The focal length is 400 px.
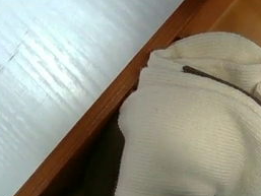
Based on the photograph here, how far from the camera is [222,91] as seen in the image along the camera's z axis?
127 millimetres

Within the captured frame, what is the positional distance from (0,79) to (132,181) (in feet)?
0.346

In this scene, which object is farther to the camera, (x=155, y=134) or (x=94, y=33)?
(x=94, y=33)

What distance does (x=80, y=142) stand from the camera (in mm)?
148

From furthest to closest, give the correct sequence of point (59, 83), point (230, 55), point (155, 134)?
point (59, 83) > point (230, 55) > point (155, 134)

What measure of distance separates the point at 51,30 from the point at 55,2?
0.046ft

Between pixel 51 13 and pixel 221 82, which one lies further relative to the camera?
pixel 51 13

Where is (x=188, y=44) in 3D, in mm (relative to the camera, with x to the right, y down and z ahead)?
(21, -19, 149)

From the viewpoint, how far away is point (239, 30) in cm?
19.5

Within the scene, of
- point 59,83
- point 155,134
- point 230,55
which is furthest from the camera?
point 59,83

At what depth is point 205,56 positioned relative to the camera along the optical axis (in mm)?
146

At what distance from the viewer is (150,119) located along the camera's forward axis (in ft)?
0.415

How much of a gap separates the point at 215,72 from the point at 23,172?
10.5 cm

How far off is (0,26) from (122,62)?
0.060 meters

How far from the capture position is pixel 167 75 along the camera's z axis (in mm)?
136

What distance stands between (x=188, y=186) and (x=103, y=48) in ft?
0.322

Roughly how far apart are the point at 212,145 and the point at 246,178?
1.7 centimetres

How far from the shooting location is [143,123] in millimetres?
127

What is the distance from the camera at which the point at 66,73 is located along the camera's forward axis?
0.199 meters

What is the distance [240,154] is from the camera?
4.91 inches

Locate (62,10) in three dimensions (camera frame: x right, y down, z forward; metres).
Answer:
(-0.032, -0.041, 0.204)

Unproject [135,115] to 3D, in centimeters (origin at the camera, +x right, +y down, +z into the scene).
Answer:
(0.2, 0.6, 13.0)
